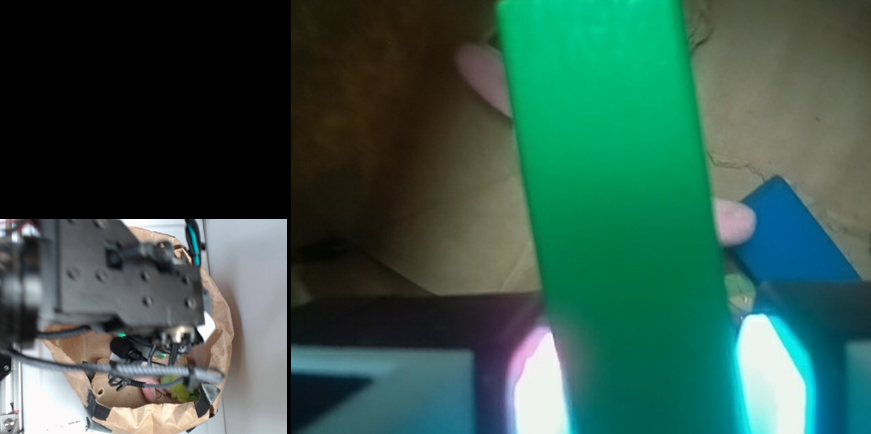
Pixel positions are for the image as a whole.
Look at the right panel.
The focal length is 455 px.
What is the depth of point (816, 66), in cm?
17.7
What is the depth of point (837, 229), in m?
0.177
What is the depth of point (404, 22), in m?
0.176
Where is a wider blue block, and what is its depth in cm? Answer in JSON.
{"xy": [792, 234], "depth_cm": 16.5}
